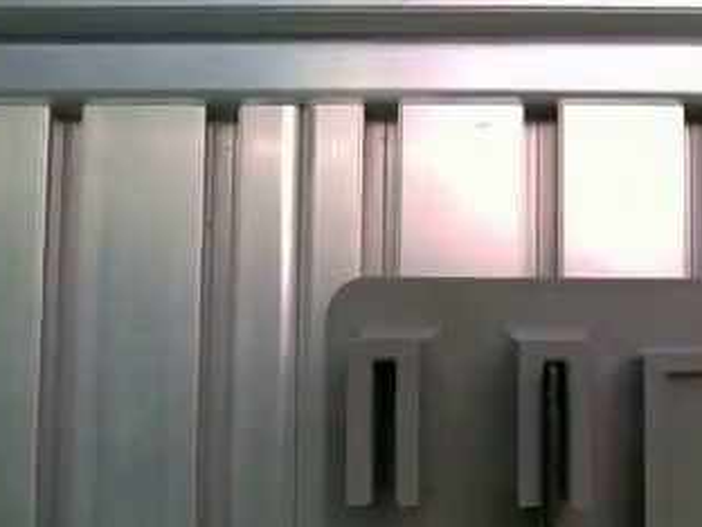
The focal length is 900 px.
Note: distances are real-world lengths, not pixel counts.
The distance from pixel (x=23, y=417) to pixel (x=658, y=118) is seventeen centimetres.
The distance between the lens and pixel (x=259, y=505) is twenty-two centimetres.
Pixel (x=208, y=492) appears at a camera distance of twenty-two centimetres.
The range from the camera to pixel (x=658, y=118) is twenty-one centimetres.
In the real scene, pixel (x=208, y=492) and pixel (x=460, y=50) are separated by twelve centimetres, point to point.
